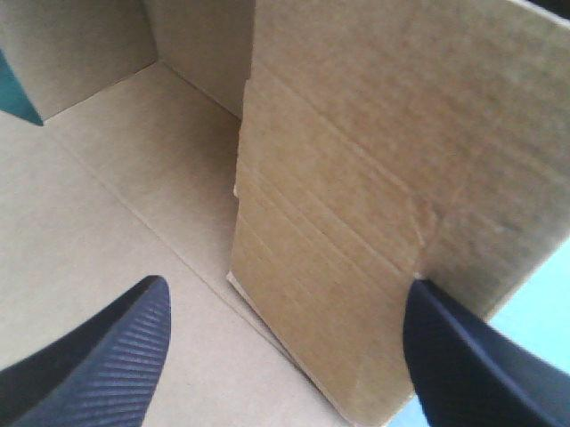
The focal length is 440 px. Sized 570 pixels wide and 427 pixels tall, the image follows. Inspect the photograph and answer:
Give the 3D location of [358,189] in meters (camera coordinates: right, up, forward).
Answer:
(0.022, 0.001, 0.129)

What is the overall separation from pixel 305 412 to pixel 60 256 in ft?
0.52

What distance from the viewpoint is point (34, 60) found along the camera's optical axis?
29.0cm

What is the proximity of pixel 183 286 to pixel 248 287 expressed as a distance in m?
0.04

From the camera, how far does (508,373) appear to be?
7.6 cm

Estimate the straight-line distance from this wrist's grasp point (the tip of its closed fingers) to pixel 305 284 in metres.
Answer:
0.06

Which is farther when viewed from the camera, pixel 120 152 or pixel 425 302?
pixel 120 152

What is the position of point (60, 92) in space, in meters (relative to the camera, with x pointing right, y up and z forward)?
(-0.155, 0.069, 0.307)

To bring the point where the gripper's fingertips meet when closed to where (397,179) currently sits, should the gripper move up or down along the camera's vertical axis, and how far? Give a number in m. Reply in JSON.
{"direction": "up", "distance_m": 0.036}

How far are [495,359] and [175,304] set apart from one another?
0.620 feet

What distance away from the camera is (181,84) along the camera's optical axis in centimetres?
32.7

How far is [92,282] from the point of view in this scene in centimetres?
24.5

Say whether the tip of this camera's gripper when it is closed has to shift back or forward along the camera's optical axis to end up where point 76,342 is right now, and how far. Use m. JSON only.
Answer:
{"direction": "back", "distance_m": 0.039}

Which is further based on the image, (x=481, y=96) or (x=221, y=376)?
(x=221, y=376)

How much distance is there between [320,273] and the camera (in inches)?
6.61

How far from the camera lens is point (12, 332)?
0.754 ft

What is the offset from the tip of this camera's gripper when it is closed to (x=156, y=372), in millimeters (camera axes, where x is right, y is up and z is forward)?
(-33, -13, -12)

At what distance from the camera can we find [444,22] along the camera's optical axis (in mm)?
87

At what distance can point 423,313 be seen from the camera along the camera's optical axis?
10.8cm

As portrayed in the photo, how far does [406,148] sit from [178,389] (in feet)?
0.57

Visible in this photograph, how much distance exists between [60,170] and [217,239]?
115 mm

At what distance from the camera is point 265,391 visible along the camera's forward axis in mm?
218

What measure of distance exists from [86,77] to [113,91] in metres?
0.02

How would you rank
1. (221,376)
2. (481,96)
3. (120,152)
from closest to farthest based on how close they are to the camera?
(481,96) → (221,376) → (120,152)

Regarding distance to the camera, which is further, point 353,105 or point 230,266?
point 230,266

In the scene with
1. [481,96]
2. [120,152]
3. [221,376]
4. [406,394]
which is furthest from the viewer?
[120,152]

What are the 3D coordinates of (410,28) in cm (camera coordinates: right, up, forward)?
(2.6, 3.5, 9.3)
